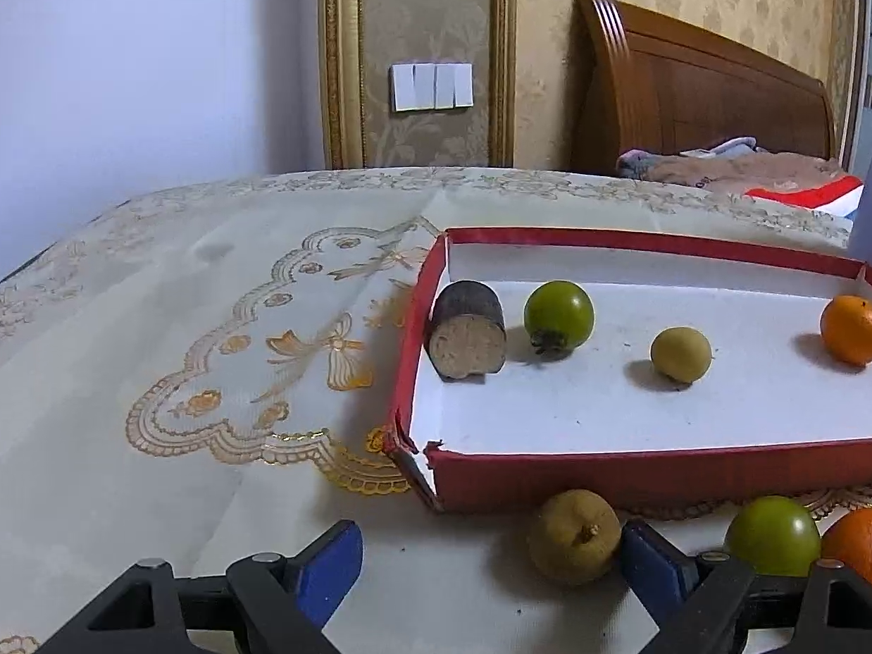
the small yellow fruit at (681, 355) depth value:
22.9 centimetres
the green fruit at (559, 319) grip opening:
3.4 centimetres
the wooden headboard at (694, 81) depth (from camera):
121.5 centimetres
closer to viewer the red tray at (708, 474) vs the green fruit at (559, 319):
the red tray
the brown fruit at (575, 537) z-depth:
14.3 centimetres
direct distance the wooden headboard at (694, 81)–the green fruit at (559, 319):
141.7 centimetres
